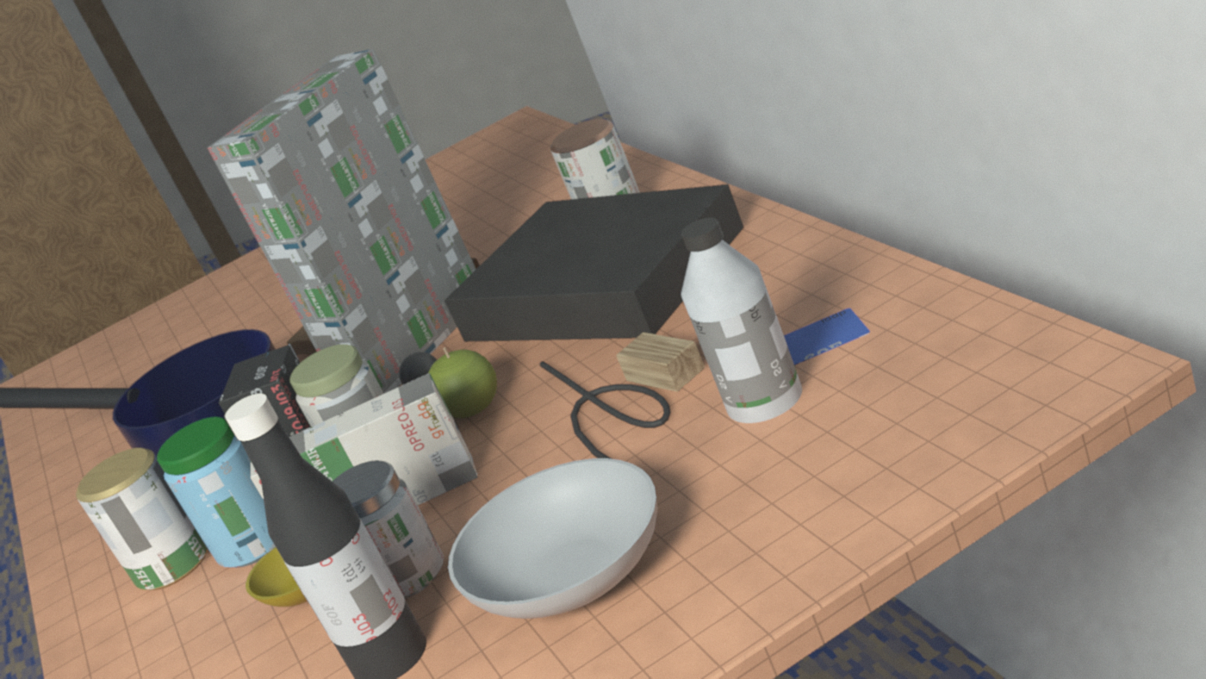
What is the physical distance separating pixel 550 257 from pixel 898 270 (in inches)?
14.33

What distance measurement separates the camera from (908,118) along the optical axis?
1.427 metres

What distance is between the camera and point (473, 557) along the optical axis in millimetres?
1087

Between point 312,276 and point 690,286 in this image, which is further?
point 312,276

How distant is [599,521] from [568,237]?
455 mm

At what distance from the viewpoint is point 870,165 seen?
60.81 inches

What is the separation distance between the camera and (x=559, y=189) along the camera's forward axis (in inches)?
69.57

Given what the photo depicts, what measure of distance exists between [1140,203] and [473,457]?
0.605 m

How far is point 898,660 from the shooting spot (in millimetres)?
2057

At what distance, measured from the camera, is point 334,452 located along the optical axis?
3.941 feet

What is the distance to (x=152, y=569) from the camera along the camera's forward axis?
1264 mm

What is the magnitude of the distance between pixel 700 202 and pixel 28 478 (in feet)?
2.665

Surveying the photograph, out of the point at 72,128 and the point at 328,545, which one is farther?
the point at 72,128

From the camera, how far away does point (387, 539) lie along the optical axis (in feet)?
3.585

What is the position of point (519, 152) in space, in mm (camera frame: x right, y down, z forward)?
(-113, -254, 1942)

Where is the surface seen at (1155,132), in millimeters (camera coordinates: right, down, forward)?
(430, -161, 1114)

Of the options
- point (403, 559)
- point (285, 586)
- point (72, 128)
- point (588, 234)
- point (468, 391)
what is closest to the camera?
point (403, 559)
